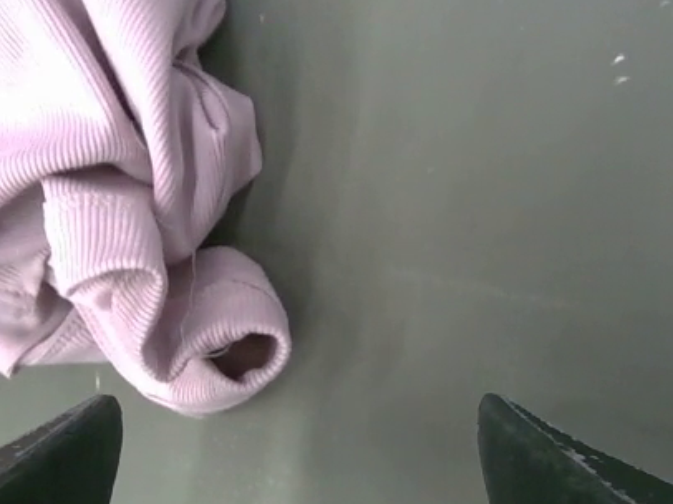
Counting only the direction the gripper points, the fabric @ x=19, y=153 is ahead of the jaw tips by 0.058 m.
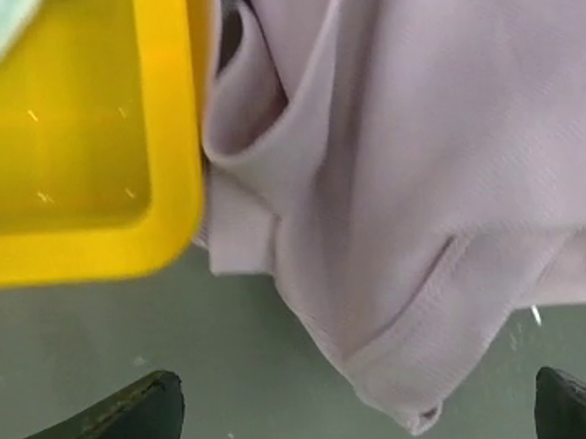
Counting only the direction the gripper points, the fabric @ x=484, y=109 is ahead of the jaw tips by 0.065 m.
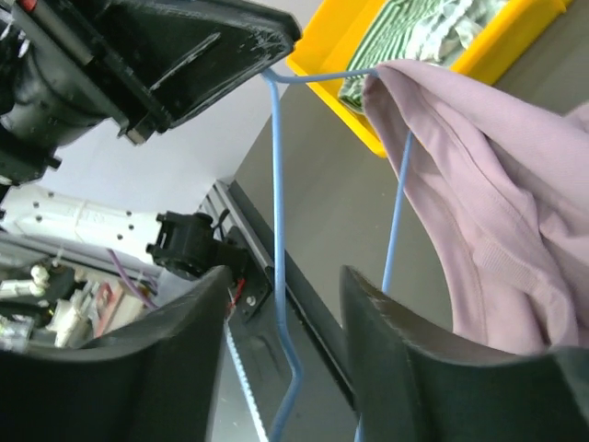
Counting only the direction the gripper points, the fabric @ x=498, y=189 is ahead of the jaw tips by 0.100 m.
